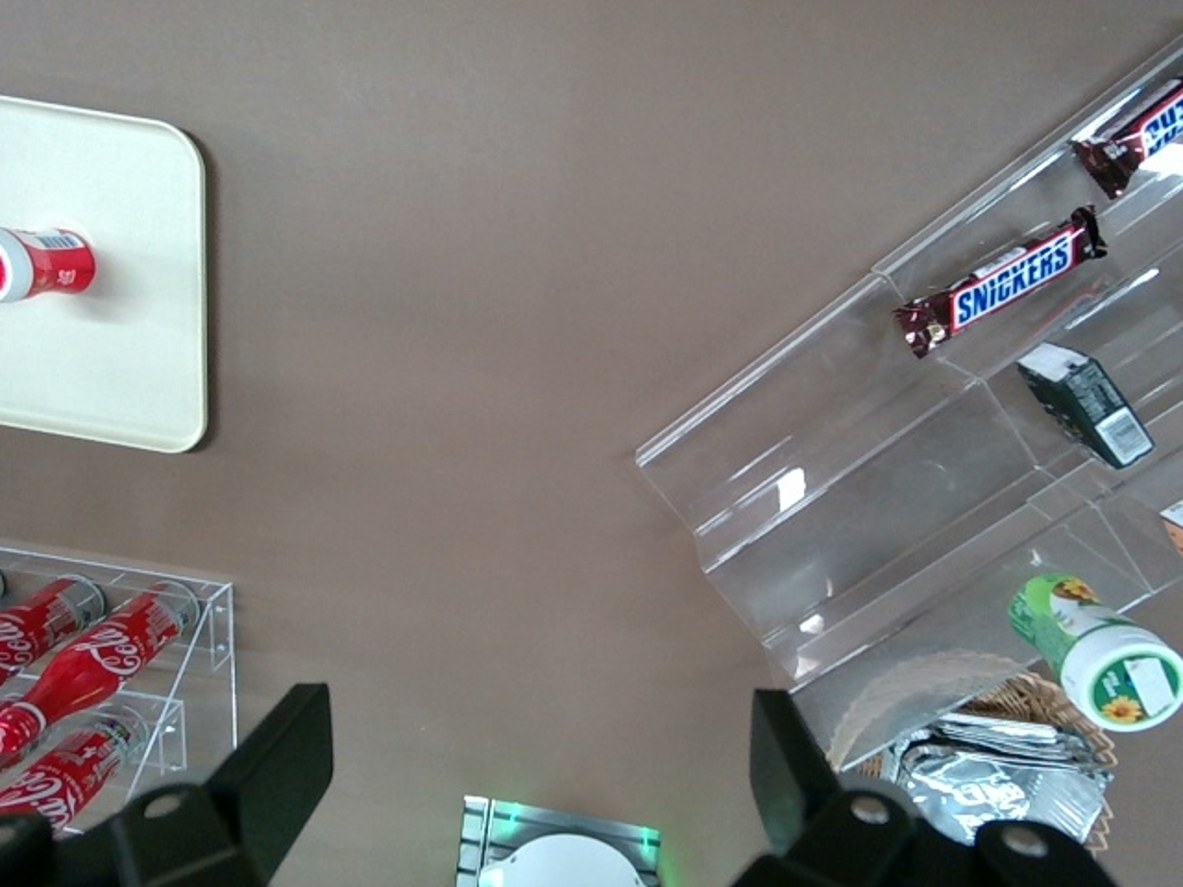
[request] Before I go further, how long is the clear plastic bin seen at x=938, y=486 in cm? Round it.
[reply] 26 centimeters.
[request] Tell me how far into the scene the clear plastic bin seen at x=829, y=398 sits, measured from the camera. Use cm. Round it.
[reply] 57 centimeters.
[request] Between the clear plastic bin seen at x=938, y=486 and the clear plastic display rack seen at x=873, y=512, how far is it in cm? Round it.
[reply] 5 centimeters.
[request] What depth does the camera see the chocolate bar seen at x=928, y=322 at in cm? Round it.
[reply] 50 centimeters.
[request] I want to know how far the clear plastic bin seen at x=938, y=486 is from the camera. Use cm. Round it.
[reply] 59 centimeters.
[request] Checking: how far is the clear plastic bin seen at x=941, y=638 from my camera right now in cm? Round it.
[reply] 59 centimeters.
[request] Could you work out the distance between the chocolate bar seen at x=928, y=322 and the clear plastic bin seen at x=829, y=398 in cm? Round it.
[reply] 10 centimeters.
